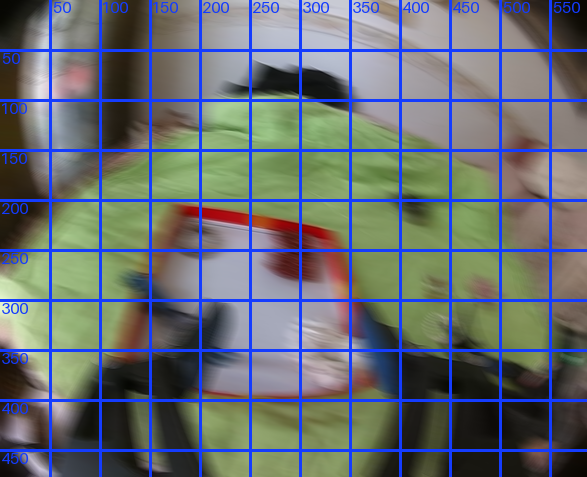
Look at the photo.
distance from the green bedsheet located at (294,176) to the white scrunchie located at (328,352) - 442 millimeters
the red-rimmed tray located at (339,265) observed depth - 341 millimeters
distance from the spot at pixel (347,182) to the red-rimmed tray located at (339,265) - 342 millimeters
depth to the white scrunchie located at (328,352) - 221 millimeters
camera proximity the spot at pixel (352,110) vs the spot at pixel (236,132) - The spot at pixel (236,132)
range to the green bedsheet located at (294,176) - 553 millimeters
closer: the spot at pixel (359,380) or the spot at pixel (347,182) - The spot at pixel (359,380)
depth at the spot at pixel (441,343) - 290 millimeters
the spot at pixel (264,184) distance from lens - 488 millimeters
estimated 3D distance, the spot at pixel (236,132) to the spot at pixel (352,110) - 502 millimeters
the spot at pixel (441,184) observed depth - 600 millimeters
